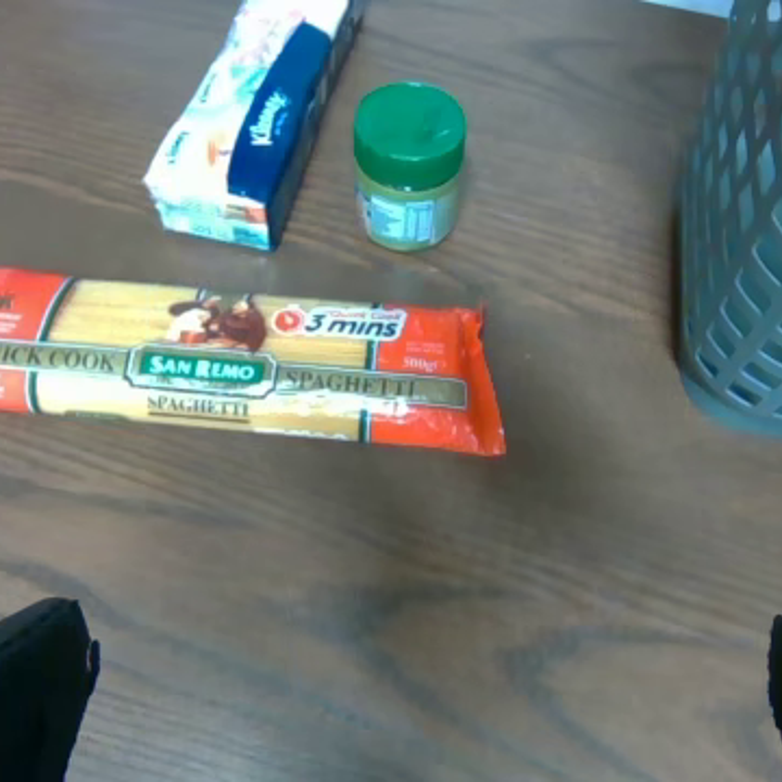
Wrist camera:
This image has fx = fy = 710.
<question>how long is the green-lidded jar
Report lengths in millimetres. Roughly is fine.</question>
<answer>99mm</answer>
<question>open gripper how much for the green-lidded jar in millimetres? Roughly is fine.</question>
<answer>61mm</answer>
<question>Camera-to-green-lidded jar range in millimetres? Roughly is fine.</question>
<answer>402mm</answer>
